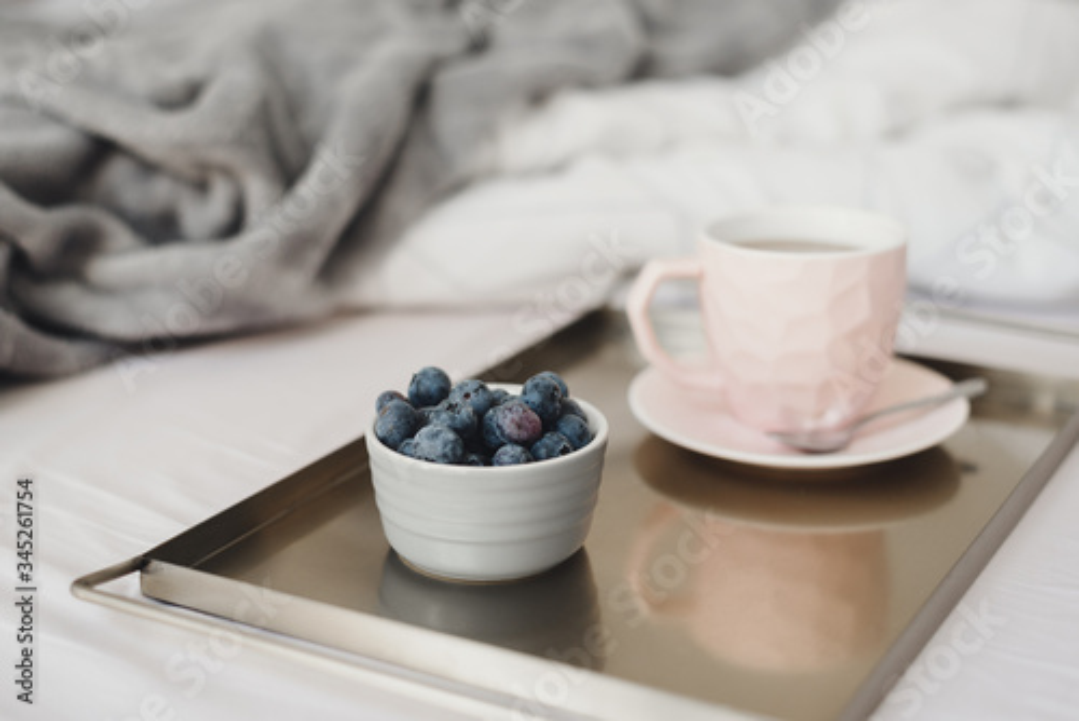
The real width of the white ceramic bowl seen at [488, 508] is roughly 81 mm.
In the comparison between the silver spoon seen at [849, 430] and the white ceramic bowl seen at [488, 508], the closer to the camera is the white ceramic bowl.
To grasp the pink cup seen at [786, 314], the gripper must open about 120 mm.
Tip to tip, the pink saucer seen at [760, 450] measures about 149 mm.
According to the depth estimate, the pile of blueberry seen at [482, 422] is 729 mm from the camera.
